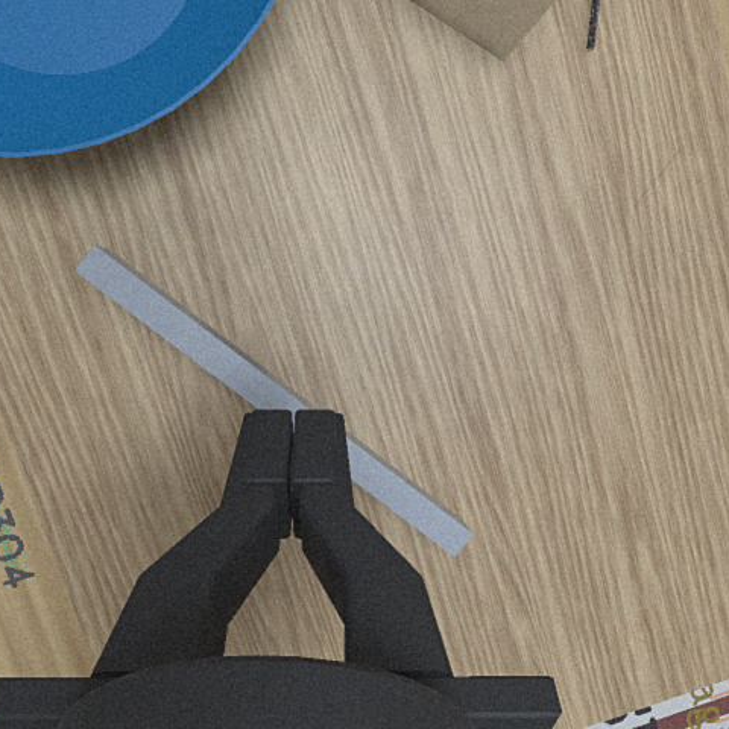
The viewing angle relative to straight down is 8°.
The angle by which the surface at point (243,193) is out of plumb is 90°.
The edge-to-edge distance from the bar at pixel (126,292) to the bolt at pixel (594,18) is 17 centimetres.
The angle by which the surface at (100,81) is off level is 45°.
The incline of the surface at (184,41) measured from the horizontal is 46°.
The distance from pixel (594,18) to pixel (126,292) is 20 centimetres.
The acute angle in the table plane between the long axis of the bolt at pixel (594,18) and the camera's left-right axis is 85°.
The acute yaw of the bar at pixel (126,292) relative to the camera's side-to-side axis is 39°.
